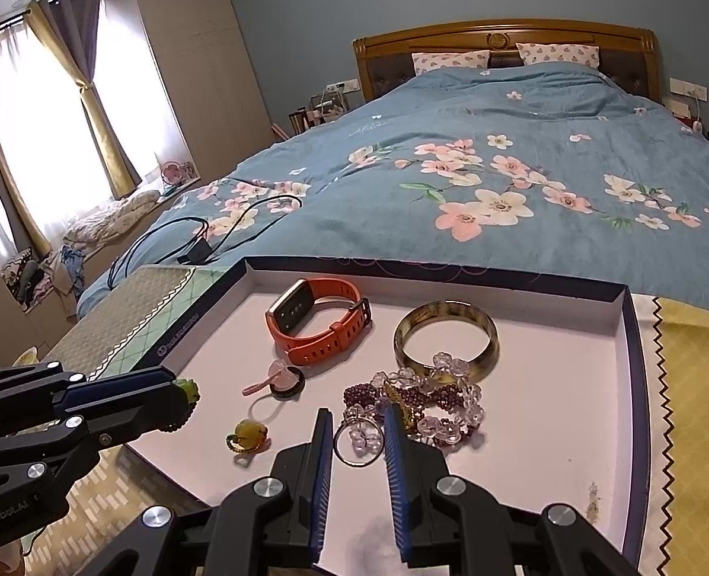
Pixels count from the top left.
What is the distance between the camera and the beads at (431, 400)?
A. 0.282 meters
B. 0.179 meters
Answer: B.
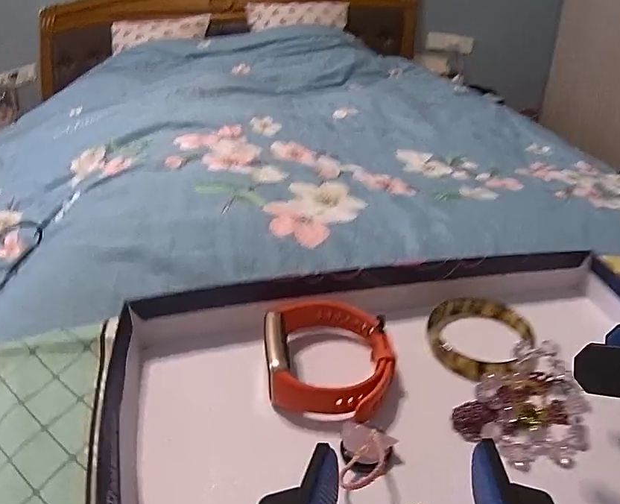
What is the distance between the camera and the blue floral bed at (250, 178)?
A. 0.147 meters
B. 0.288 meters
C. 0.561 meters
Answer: C.
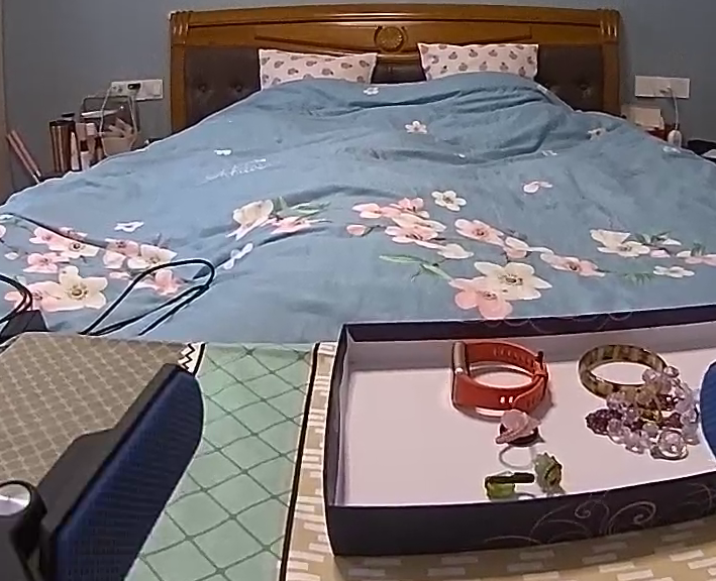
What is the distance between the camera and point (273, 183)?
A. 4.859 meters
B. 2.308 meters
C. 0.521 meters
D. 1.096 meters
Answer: D.
